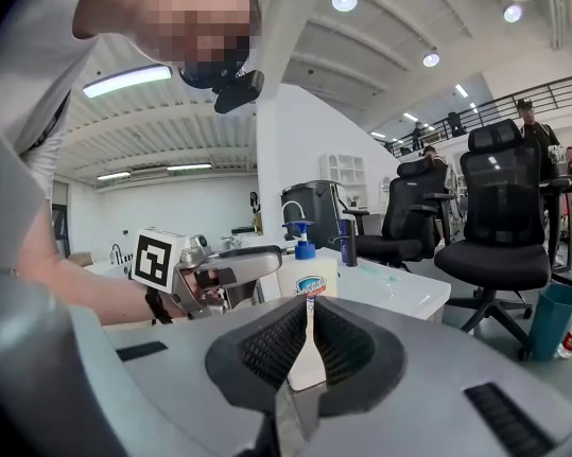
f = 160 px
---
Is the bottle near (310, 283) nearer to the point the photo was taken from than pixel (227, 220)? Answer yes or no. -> yes
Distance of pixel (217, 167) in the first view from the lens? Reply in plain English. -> I'd say 4.66 m.
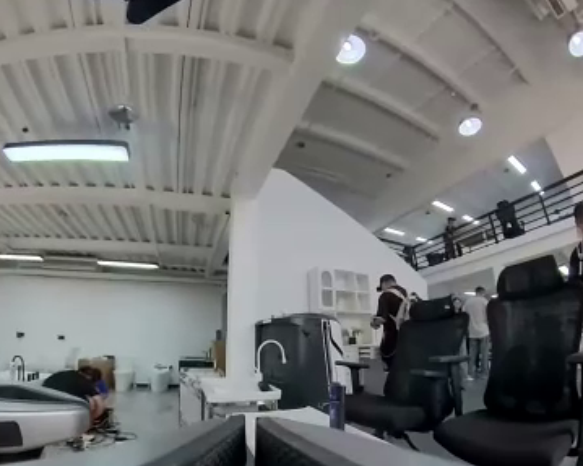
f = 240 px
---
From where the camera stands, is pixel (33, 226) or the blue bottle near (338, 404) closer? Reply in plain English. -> The blue bottle near (338, 404) is closer to the camera.
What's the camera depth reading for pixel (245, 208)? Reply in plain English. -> Close to 2.69 m.
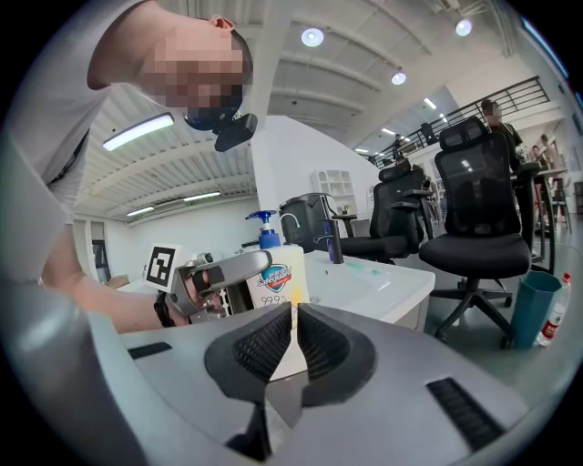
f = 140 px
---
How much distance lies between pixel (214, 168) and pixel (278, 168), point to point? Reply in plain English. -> I'd say 1.79 m.
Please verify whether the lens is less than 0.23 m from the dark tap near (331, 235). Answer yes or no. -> no
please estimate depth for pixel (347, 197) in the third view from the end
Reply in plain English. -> Somewhere near 3.11 m.
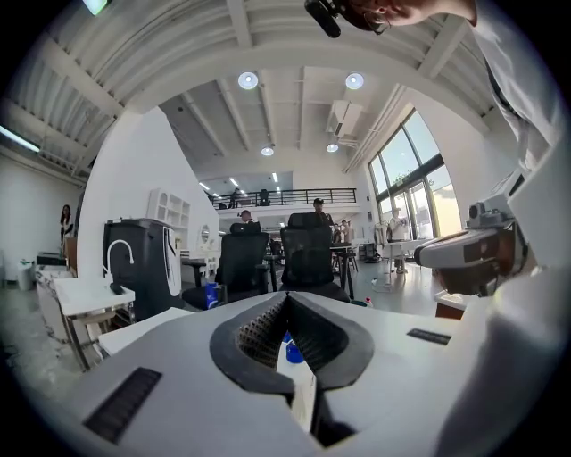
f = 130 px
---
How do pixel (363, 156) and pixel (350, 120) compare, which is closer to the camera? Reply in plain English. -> The closer one is pixel (350, 120).
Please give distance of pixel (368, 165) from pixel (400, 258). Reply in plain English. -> Around 5.08 m.
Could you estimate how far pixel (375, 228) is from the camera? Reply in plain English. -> I'd estimate 5.04 m.
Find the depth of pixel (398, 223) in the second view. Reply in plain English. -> About 8.34 m from the camera.
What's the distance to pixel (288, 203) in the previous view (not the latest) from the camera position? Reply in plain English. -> Depth: 1.75 m.
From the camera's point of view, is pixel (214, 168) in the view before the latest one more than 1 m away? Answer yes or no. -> yes
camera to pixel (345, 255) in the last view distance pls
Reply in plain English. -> 0.95 m, roughly.
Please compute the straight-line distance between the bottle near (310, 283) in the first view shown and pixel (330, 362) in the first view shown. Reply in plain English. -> approx 0.13 m
